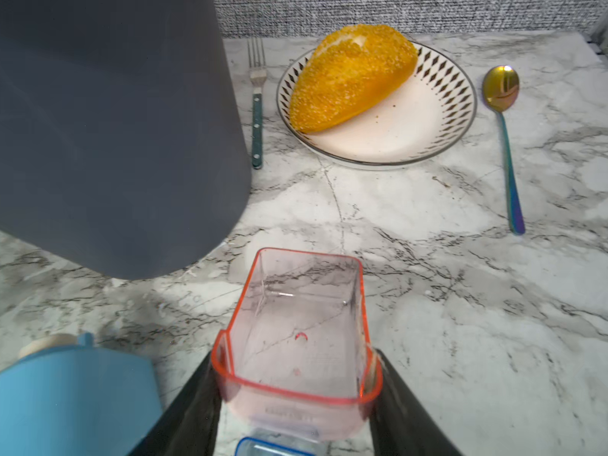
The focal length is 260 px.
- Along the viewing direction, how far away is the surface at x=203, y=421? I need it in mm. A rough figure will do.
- ~78 millimeters.
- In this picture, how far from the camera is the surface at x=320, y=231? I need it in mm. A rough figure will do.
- ~241 millimeters.
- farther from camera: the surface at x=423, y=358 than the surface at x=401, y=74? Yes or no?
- No.
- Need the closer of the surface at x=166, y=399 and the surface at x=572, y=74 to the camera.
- The surface at x=166, y=399.
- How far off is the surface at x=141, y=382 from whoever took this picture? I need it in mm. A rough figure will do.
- ~165 millimeters.
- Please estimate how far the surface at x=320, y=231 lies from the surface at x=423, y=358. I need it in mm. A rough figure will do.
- ~122 millimeters.
